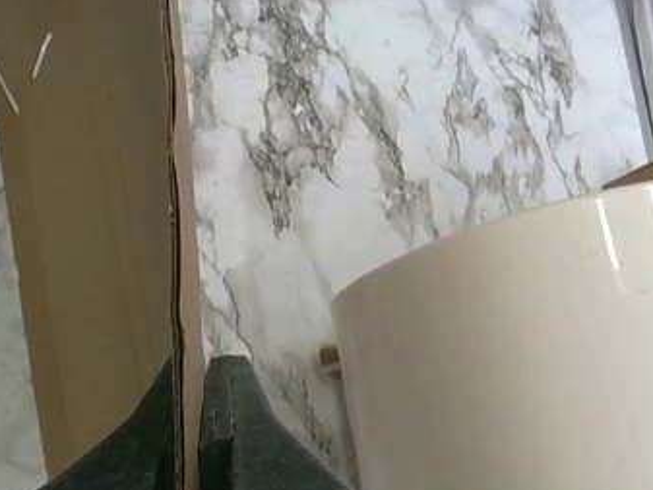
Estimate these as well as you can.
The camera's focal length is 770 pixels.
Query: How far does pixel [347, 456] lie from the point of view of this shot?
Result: 46.1cm
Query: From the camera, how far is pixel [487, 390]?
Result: 28.9cm
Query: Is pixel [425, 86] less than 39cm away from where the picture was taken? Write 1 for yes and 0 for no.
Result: 0
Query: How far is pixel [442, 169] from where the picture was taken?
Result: 55.2cm
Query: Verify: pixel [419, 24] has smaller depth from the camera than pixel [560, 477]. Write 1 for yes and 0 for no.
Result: 0
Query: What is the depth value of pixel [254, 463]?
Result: 8.9cm
